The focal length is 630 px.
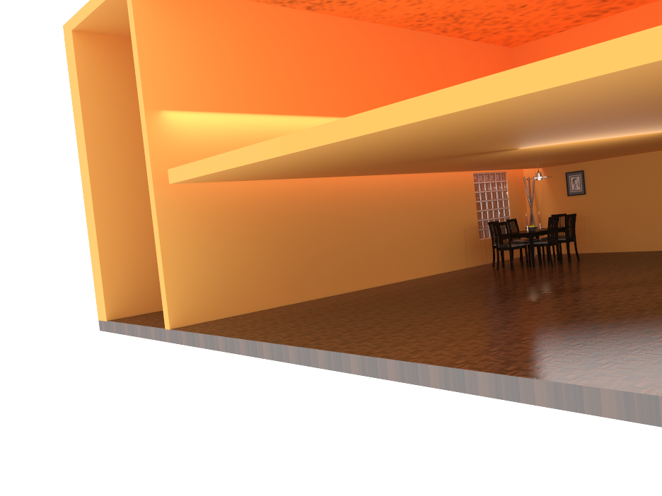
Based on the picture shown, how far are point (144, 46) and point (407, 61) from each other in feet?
15.4

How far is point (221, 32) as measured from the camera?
8210mm

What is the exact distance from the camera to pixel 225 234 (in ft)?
26.7

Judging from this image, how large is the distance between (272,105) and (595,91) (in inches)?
218

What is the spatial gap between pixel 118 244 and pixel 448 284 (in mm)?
4902

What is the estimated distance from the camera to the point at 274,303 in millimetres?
8604

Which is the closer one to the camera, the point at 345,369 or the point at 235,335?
the point at 345,369

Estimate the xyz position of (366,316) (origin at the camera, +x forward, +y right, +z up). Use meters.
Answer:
(7.01, 0.40, -0.76)

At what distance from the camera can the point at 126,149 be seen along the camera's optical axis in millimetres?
9402

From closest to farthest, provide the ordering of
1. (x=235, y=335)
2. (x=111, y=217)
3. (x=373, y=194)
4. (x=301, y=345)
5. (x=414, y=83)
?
(x=301, y=345), (x=235, y=335), (x=111, y=217), (x=373, y=194), (x=414, y=83)

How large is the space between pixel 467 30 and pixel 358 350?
25.5ft

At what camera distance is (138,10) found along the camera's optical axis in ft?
24.5

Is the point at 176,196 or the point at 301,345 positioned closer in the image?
the point at 301,345

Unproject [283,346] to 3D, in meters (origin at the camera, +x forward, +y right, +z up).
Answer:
(5.81, -0.44, -0.92)

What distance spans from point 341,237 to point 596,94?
18.8 ft

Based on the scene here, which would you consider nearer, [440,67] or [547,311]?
[547,311]

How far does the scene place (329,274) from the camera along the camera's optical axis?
30.4 feet

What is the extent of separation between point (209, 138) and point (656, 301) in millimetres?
5449

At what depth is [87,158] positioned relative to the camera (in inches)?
355

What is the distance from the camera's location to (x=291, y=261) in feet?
28.9

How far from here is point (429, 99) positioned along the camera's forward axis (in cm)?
423

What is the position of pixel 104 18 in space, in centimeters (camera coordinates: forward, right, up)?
(862, -311, 315)

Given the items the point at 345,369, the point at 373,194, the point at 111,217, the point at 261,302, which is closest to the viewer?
the point at 345,369
